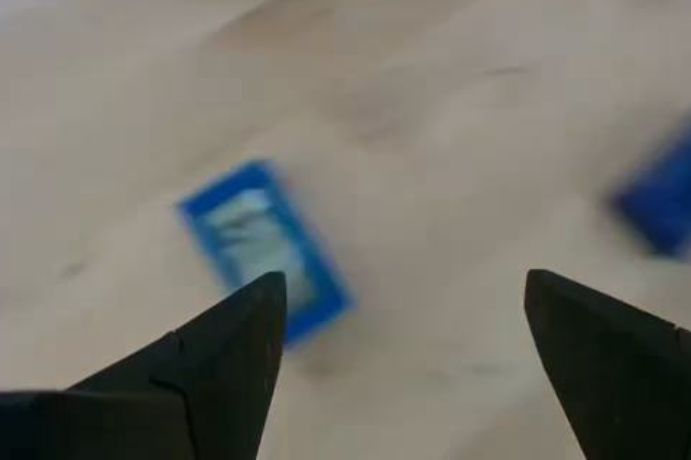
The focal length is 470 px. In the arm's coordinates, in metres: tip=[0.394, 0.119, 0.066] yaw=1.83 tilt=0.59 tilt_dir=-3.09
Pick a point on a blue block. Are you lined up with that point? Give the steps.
Blue block: at (670, 200)
Going straight down, the gripper lands at: (362, 296)
Gap right in the image ≈ 0.116 m
Gap up in the image ≈ 0.035 m
Image right, in the arm's axes = (cos(yaw), sin(yaw)) = (cos(1.83), sin(1.83)) = (-0.256, 0.967)
Image up, in the arm's axes = (-sin(yaw), cos(yaw)) = (-0.967, -0.256)
Move = gap right · image right + gap up · image up = 0.116 · (-0.256, 0.967) + 0.035 · (-0.967, -0.256) = (-0.064, 0.103) m
New position = tip + move = (0.394, 0.119) + (-0.064, 0.103) = (0.330, 0.222) m
Distance to move = √((-0.064)² + 0.103²) = 0.121 m
Lined up (within 0.02 m)? 0.121 ≥ 0.02, so no
